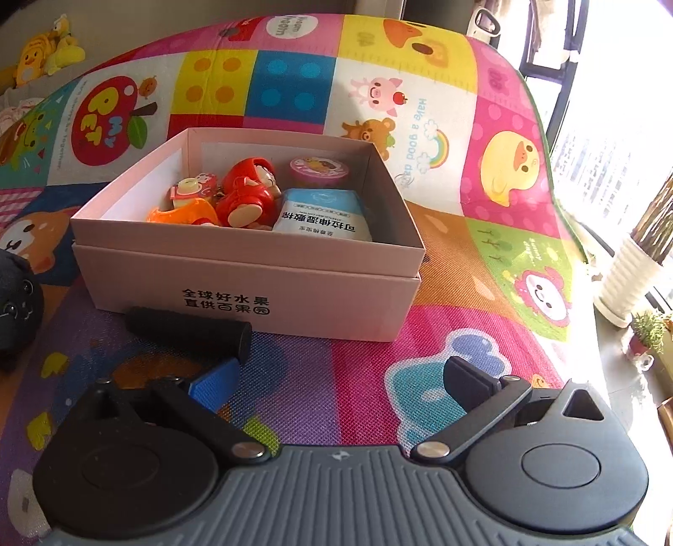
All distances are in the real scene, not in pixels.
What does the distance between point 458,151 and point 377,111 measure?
0.417 ft

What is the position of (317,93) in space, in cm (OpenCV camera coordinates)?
(-2.8, -23.4, 33.6)

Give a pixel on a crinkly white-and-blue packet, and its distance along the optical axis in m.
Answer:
[324,215], 0.204 m

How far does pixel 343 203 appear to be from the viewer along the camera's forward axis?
0.734ft

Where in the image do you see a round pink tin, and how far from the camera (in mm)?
[316,170], 273 mm

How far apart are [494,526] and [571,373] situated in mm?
296

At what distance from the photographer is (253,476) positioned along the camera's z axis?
0.155ft

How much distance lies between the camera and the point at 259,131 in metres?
0.281

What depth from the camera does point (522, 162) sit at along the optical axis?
1.333ft

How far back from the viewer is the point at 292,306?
6.60 inches

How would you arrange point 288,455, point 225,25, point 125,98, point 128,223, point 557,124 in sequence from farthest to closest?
point 557,124 > point 225,25 > point 125,98 > point 128,223 > point 288,455

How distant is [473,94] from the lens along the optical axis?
1.173 ft

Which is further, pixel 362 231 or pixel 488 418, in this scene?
pixel 362 231

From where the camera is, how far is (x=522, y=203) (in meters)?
0.430

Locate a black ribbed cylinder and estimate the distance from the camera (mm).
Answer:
[190,332], 153 mm

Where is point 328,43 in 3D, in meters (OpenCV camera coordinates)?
(-0.015, -0.316, 0.323)

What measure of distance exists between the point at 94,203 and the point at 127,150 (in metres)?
0.245

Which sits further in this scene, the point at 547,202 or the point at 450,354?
the point at 547,202

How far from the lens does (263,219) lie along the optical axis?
8.85 inches

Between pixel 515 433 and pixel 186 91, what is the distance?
17.27 inches
